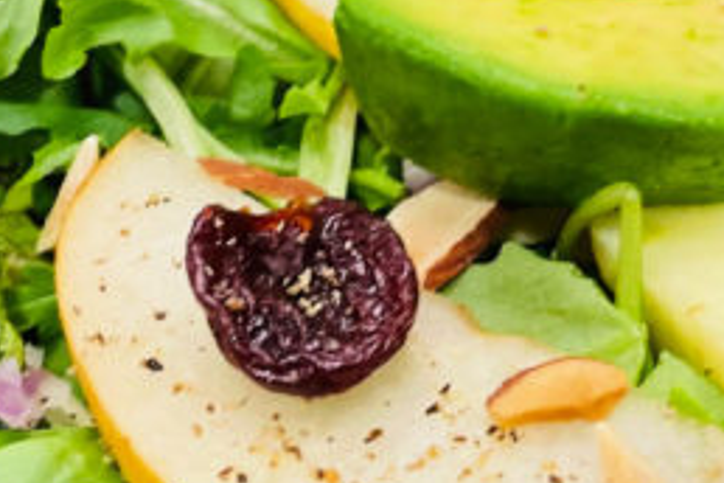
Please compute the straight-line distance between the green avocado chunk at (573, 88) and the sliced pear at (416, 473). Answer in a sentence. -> The 3D distance between the green avocado chunk at (573, 88) and the sliced pear at (416, 473) comes to 4 centimeters.
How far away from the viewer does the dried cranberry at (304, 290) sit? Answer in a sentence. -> The z-distance from the camera to the dried cranberry at (304, 290) is 28 centimeters.
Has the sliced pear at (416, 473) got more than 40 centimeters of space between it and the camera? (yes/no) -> no
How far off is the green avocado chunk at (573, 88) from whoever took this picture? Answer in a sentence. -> The distance from the camera to the green avocado chunk at (573, 88) comes out to 29 centimeters.
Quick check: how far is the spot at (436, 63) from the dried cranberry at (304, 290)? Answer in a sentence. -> The segment joining the spot at (436, 63) and the dried cranberry at (304, 290) has a length of 3 centimeters.
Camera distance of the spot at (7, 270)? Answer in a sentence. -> From the lens, the spot at (7, 270) is about 30 centimeters away.
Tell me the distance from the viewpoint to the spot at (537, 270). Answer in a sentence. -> From the look of it, the spot at (537, 270) is 30 centimeters from the camera.
